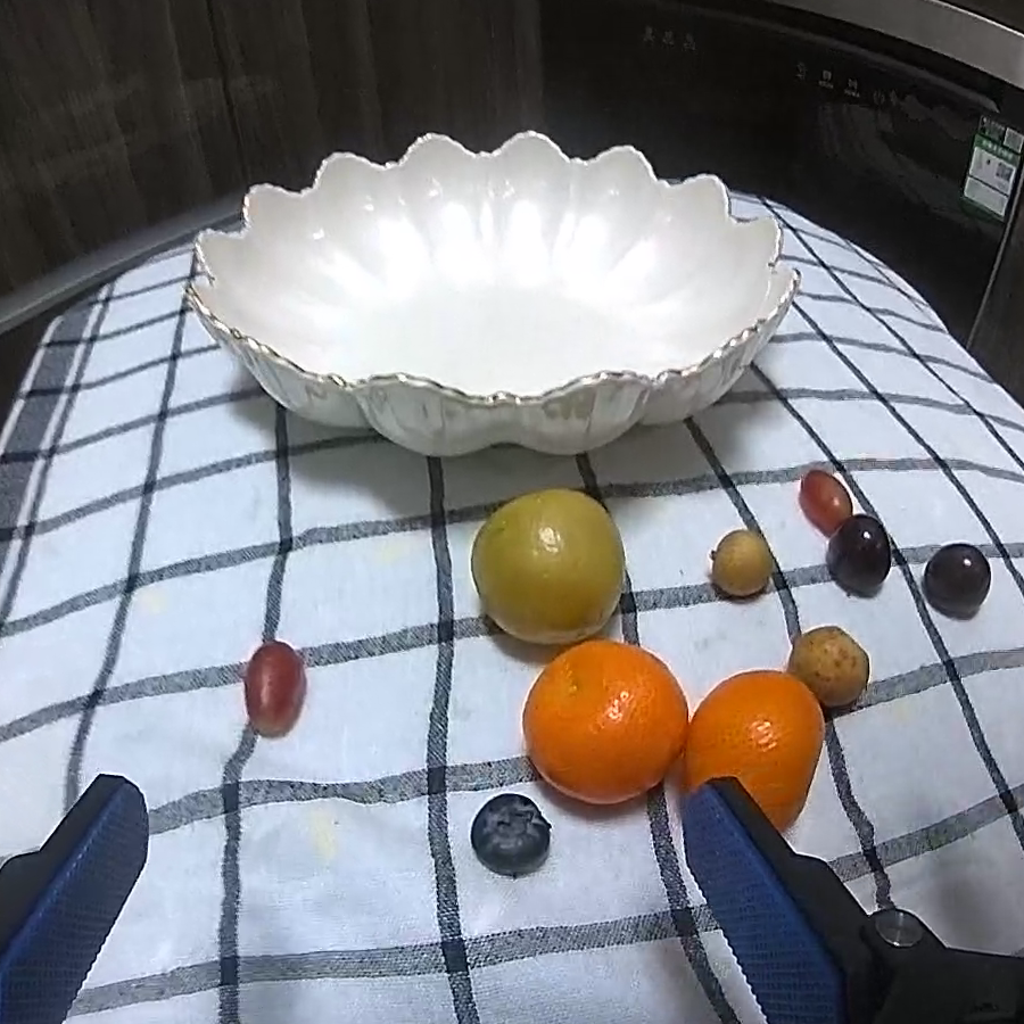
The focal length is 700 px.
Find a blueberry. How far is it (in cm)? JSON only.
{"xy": [508, 828], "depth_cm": 17.6}
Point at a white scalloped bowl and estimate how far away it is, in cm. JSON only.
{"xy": [451, 299], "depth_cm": 36.5}
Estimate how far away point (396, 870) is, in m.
0.18
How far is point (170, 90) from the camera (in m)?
0.54
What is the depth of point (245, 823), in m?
0.19
